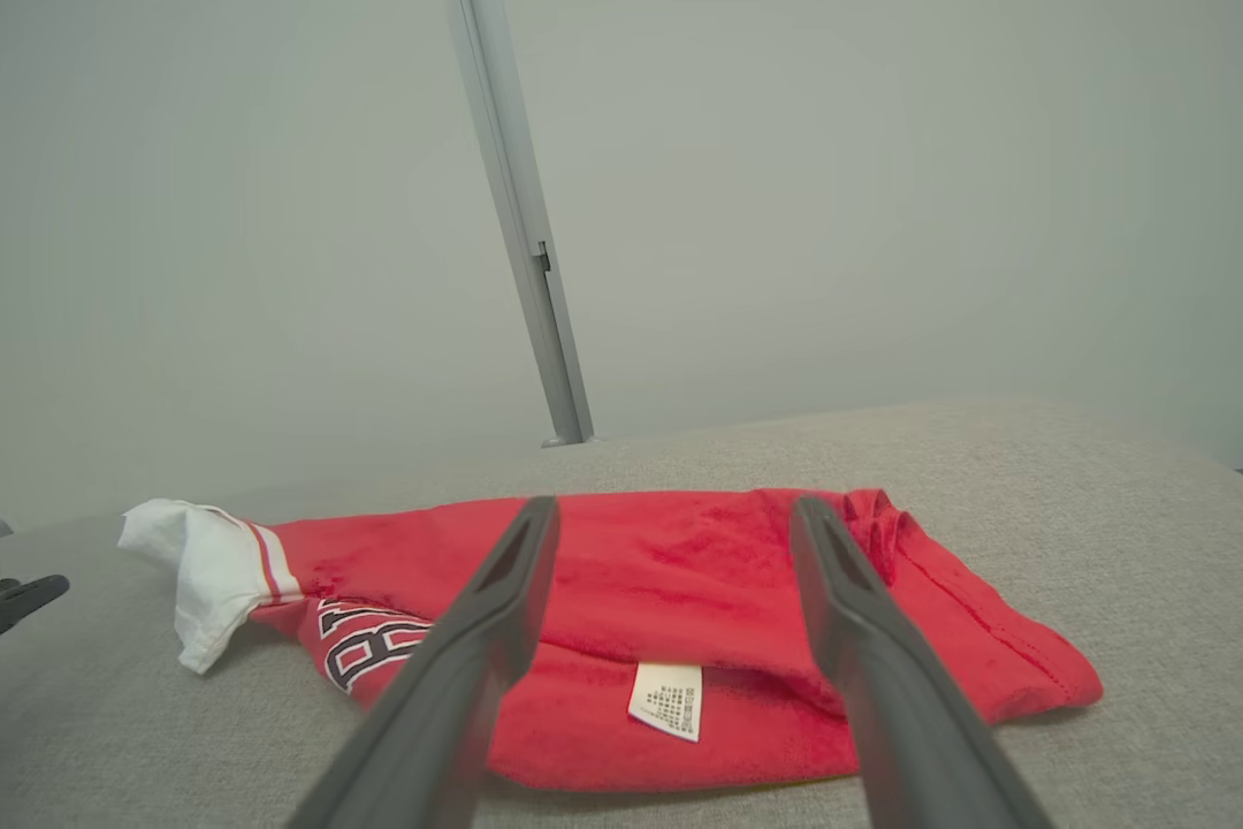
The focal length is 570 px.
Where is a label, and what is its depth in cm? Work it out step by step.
Location: (666, 683)
Endpoints: (630, 699), (700, 704)
Apparent size = √((700 − 630)² + (704 − 699)²) = 70 px
Actual size ≈ 2.5 cm
Distance from the camera = focal length × actual size / apparent size = 570 × 2.5 / 70 = 20.4 cm
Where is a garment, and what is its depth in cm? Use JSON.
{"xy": [671, 579], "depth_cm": 24.8}
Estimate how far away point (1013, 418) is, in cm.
41.5
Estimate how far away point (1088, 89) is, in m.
0.594
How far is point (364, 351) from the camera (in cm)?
75.0
